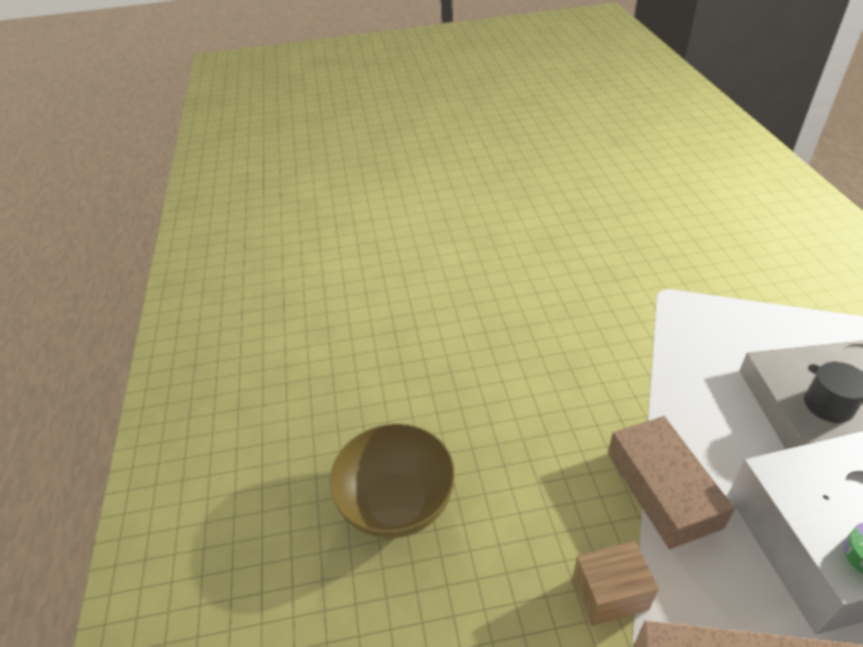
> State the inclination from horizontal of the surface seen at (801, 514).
About 0°.
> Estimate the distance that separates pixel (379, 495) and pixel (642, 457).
About 264 millimetres.
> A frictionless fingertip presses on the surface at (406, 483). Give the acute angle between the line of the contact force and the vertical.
About 1°.
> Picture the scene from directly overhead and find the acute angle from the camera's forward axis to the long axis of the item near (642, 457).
About 16°.
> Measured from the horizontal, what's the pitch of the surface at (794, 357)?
About 0°.
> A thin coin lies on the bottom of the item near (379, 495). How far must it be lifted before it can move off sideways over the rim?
About 46 millimetres.
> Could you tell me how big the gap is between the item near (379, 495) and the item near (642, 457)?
About 167 millimetres.
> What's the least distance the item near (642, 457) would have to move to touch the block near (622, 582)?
About 43 millimetres.
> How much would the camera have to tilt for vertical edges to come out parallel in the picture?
About 44°.
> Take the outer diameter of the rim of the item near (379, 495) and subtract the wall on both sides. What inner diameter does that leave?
About 117 millimetres.
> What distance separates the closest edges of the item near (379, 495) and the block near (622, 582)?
About 124 millimetres.
